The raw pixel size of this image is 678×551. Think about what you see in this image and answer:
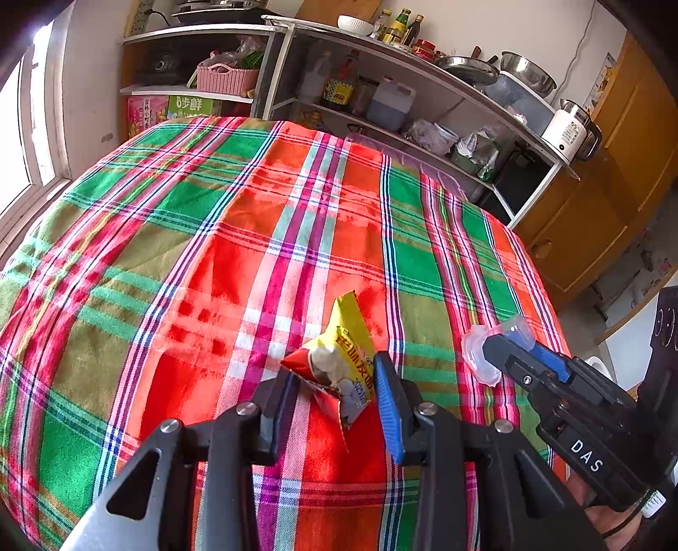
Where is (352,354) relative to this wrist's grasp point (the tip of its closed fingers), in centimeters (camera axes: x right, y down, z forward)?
(0.8, -0.8, -2.2)

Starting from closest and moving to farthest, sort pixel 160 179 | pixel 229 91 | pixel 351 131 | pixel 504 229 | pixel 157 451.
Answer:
pixel 157 451 → pixel 160 179 → pixel 504 229 → pixel 229 91 → pixel 351 131

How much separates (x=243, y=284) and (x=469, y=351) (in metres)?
0.154

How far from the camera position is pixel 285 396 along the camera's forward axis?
0.285ft

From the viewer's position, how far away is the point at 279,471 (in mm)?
92

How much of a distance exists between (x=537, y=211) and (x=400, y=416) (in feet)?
4.146

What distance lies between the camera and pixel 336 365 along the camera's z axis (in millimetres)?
100

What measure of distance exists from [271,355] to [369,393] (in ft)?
0.167

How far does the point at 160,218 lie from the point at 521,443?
0.224 metres

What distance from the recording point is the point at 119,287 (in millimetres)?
110

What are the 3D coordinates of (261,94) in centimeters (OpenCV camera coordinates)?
(-23.4, -62.4, 62.6)

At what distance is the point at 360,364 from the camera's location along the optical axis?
0.362ft

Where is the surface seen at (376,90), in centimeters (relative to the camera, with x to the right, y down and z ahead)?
(16.4, -81.0, 80.9)

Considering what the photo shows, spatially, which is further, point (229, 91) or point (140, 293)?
point (229, 91)

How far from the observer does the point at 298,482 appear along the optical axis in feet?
0.301

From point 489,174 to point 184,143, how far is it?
1.216 meters

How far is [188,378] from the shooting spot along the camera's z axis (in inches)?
4.03

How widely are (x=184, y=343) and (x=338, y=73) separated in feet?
3.581

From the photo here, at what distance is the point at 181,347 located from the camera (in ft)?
0.355

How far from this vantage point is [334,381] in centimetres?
10.0

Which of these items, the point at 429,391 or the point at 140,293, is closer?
the point at 140,293

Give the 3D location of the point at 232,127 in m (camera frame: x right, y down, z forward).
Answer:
(-0.122, -0.195, 0.247)

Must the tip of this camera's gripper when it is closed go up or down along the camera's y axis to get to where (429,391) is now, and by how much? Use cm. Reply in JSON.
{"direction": "down", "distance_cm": 2.5}

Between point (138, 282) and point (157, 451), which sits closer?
point (157, 451)

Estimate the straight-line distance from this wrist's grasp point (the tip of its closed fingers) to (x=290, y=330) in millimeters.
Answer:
28

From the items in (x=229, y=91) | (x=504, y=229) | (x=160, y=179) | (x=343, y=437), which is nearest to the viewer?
(x=343, y=437)

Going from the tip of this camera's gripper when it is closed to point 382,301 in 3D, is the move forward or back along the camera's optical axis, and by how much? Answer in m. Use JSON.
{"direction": "forward", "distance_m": 0.039}
